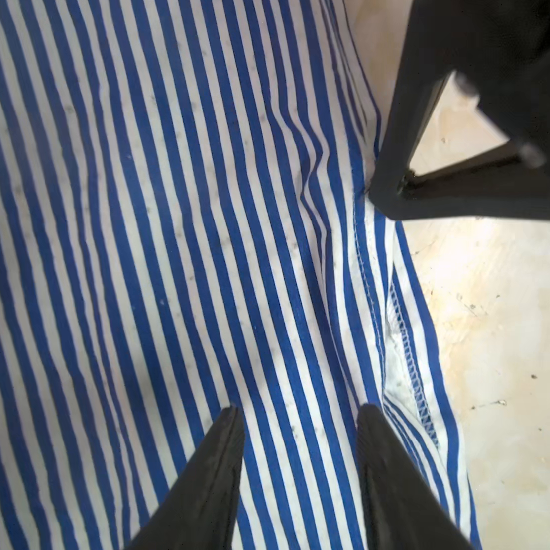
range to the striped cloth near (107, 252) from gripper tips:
10 centimetres
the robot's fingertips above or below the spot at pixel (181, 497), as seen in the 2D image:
above
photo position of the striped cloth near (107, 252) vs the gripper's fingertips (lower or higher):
higher
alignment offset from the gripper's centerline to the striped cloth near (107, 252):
8 centimetres to the left, then 2 centimetres up
